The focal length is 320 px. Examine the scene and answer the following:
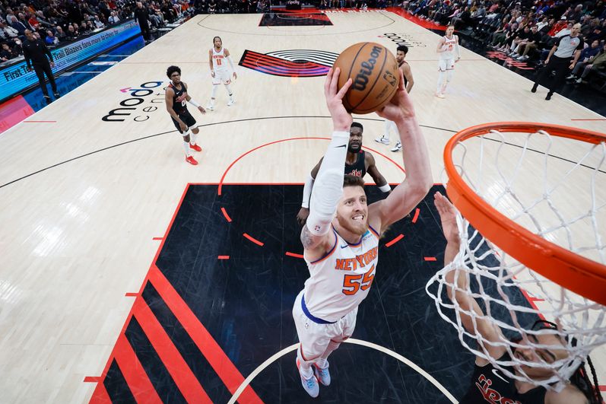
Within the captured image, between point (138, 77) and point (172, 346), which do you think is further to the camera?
point (138, 77)

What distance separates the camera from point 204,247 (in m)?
4.34

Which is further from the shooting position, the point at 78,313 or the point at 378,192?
the point at 378,192

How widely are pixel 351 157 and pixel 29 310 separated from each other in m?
4.05

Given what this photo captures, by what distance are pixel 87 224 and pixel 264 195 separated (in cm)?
264

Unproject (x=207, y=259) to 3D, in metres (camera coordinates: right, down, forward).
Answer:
(-1.23, 0.74, 4.17)

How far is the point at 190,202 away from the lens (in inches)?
203

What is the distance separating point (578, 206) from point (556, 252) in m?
5.20

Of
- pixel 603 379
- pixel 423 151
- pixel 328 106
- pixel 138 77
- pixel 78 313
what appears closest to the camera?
pixel 328 106

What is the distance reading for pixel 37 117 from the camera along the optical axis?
7.89m

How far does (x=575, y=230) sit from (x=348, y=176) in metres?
4.45

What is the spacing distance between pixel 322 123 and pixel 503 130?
578 cm

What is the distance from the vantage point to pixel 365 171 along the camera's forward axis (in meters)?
4.06

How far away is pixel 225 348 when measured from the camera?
3.22 m

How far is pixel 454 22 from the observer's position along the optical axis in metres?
18.1

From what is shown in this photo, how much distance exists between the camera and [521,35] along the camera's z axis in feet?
43.2

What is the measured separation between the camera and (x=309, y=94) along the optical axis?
9.27 metres

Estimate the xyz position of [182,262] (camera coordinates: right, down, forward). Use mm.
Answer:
(-1550, 780, 4123)

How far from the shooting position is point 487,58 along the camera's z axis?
1276cm

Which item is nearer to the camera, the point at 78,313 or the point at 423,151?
the point at 423,151

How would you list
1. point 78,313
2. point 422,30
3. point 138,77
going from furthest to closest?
point 422,30
point 138,77
point 78,313

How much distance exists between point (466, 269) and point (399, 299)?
6.98 feet

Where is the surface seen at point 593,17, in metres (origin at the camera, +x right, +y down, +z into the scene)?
(10.12, -6.41, 11.18)
